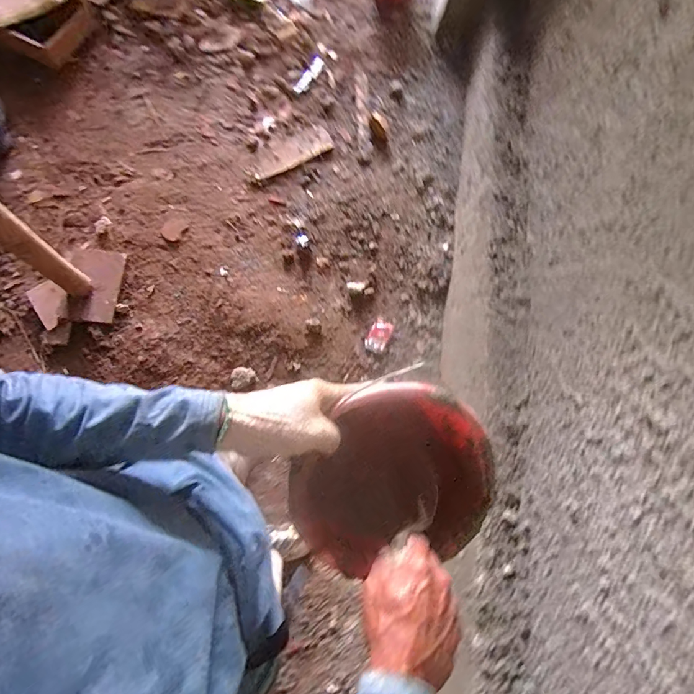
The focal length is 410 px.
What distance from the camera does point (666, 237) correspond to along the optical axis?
67.9cm

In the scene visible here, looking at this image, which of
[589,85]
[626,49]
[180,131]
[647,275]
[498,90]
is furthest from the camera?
[180,131]

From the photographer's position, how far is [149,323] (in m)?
1.348

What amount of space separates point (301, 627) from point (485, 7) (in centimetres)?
219.1

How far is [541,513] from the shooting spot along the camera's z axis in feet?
3.021

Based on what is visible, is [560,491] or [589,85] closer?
[560,491]

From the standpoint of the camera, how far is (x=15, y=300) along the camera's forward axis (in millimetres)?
1362

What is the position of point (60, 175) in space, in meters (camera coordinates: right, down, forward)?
(-1.031, -0.615, 1.469)

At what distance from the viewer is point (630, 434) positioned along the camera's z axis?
27.58 inches

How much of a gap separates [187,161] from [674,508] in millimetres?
1688

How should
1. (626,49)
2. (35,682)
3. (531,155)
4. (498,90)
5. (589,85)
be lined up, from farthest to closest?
(498,90) → (531,155) → (589,85) → (626,49) → (35,682)

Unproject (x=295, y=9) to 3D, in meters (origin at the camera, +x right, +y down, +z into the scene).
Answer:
(-0.211, -1.395, 1.685)

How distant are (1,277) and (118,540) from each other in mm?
1513

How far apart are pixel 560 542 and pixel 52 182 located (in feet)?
6.255

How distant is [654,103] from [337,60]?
1323 millimetres

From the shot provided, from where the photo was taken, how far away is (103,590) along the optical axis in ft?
0.863

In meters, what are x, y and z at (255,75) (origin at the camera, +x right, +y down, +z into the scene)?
(-0.366, -1.085, 1.632)

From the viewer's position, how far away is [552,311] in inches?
39.12

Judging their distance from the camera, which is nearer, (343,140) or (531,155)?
(531,155)

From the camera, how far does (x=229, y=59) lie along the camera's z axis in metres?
1.654

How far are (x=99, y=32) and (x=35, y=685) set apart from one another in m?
2.162

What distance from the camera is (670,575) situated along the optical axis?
58.7cm
